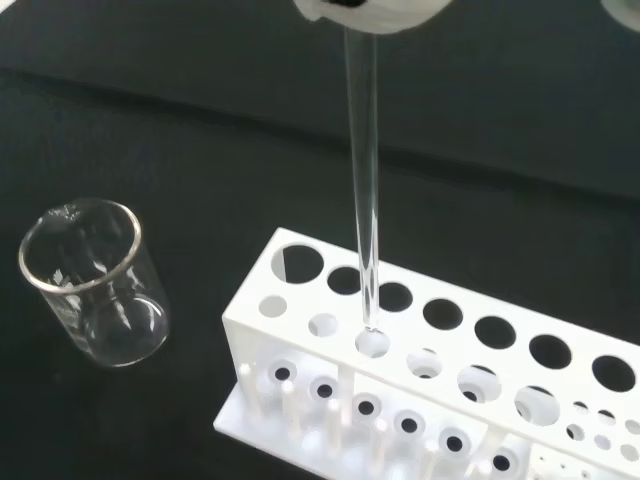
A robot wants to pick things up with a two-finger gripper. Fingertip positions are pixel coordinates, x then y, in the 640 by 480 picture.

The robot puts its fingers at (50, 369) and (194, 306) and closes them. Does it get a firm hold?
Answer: No

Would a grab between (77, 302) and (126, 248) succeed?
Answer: No

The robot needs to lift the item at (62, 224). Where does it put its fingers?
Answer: [[20, 303], [162, 238]]

